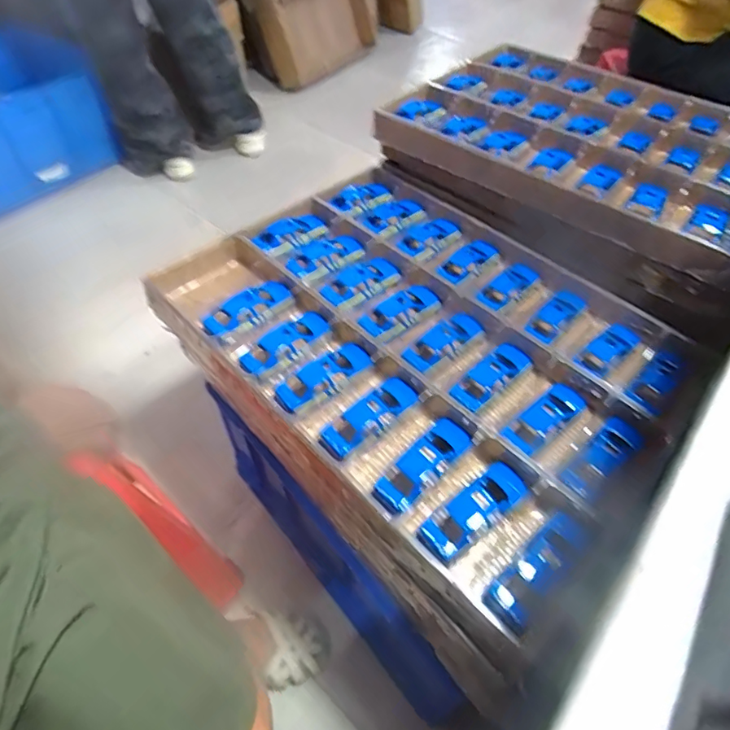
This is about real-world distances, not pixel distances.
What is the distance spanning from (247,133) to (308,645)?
59.81 inches

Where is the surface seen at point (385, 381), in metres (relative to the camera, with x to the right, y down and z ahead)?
(0.028, 0.020, 0.642)

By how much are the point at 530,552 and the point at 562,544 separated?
33mm

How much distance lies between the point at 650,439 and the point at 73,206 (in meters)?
2.051

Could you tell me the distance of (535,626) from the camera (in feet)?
1.461

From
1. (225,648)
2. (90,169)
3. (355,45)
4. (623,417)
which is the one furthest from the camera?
(355,45)

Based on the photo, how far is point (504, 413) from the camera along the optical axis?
0.609m

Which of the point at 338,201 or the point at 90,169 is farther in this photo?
the point at 90,169

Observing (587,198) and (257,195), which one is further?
(257,195)

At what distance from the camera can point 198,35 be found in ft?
4.611

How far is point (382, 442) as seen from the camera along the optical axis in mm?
587

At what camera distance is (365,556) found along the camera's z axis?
0.587 meters

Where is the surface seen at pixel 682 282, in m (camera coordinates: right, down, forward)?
(0.433, -0.112, 0.642)

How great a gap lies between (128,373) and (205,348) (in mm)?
1488

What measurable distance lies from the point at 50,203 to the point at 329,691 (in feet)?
6.187

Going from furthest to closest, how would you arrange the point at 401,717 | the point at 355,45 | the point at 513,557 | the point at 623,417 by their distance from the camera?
the point at 355,45
the point at 401,717
the point at 623,417
the point at 513,557

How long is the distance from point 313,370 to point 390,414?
0.359ft

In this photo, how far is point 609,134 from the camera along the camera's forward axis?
2.790ft

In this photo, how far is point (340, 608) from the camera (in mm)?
851

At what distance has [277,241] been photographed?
786 mm

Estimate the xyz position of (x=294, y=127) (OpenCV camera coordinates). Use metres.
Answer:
(-0.289, -0.983, 2.029)

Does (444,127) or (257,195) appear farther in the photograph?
(257,195)

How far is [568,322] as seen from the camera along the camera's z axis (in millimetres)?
666
